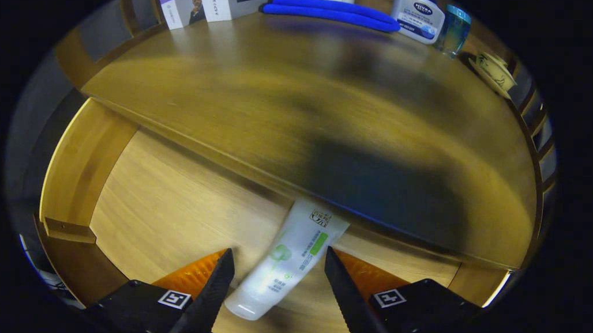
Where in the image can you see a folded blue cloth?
[330,12]

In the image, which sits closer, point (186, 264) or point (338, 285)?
point (338, 285)

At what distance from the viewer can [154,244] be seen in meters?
0.141

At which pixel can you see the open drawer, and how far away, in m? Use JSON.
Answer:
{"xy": [157, 205], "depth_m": 0.158}

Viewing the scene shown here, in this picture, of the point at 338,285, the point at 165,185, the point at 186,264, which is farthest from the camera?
the point at 165,185

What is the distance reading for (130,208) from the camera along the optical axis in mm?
152

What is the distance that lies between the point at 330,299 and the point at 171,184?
210 mm

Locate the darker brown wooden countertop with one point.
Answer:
(266, 108)

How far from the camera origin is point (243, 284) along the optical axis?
118 mm

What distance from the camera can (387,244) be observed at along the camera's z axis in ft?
0.507

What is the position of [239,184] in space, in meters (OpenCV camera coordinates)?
(-0.054, 0.019, 0.171)

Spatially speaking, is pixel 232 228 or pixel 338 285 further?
pixel 232 228

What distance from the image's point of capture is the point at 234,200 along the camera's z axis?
0.165 metres

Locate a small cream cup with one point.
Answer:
(494, 73)

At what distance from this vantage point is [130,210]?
152 mm

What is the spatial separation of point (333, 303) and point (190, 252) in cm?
15.1

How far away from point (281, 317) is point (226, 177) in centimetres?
17.1

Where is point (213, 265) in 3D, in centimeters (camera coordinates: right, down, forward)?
(-5.6, 7.7, 10.4)

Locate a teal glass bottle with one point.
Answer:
(454, 28)

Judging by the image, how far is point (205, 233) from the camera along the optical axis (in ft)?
0.496

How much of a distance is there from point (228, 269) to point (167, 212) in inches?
3.84

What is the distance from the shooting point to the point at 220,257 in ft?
0.367
